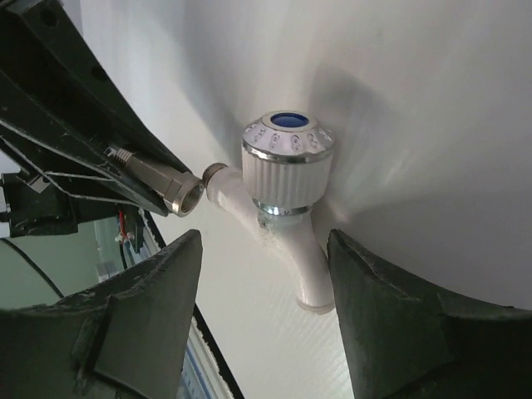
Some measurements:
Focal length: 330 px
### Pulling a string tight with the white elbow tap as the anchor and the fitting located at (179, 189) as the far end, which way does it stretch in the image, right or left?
left

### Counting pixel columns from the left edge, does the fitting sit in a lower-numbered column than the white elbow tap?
yes

